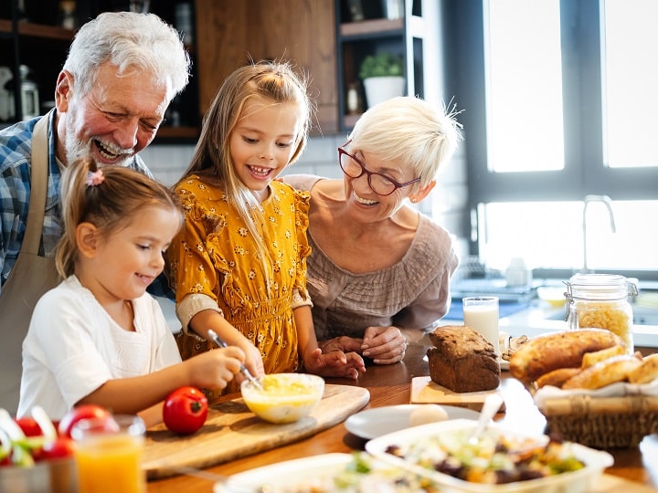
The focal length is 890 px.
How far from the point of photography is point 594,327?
2.06m

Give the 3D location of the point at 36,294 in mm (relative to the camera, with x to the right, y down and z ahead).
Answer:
(-672, 110, 2020)

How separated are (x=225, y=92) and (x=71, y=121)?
0.41m

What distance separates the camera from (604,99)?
473 cm

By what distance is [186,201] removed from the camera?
2.15m

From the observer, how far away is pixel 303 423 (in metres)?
1.76

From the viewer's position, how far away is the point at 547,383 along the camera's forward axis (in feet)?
5.61

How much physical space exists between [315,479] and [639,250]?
382cm

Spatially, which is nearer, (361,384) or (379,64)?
(361,384)

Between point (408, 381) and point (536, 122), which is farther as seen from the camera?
point (536, 122)

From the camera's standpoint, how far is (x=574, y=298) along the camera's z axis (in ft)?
6.90

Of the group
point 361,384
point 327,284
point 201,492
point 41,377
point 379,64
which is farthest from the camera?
point 379,64

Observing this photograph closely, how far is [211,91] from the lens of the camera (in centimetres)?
450

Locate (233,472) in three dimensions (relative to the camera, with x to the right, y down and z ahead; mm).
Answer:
(-165, 390, 1527)

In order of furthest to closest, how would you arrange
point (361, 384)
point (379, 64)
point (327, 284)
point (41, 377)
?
point (379, 64) > point (327, 284) > point (361, 384) > point (41, 377)

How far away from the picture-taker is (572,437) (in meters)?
1.63

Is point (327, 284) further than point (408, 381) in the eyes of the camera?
Yes

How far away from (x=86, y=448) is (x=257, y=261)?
1.16 metres

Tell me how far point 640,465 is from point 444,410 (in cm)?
37

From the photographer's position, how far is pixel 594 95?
474cm

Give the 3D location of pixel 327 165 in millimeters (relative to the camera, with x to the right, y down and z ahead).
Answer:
(-7, -423, 4642)

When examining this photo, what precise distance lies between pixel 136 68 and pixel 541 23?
340cm

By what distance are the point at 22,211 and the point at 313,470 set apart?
1.02m
